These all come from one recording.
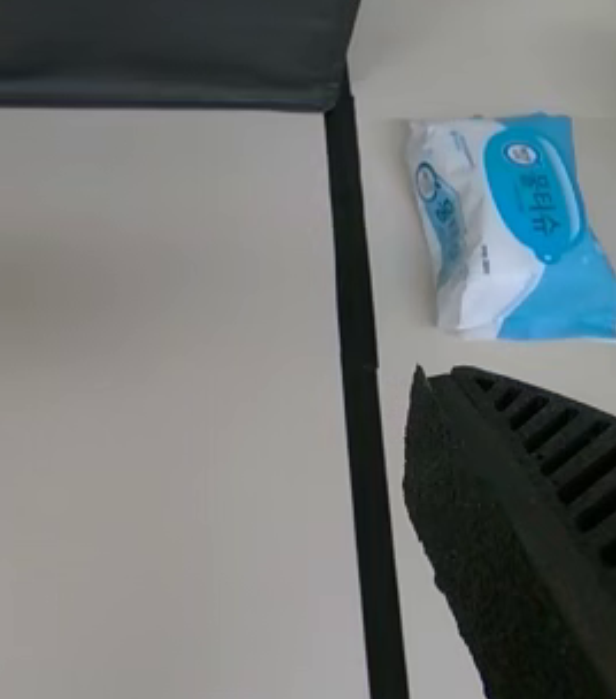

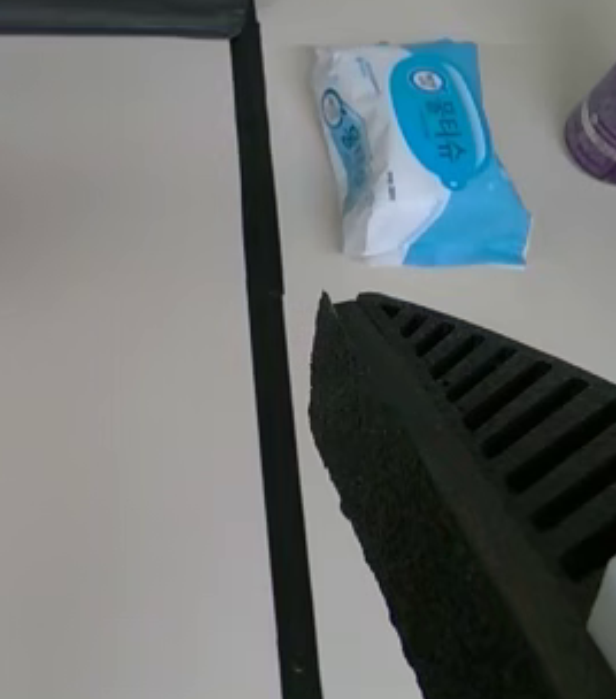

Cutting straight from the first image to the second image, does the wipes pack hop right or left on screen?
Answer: left
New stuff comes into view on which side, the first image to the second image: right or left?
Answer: right
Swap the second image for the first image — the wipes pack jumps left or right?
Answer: right
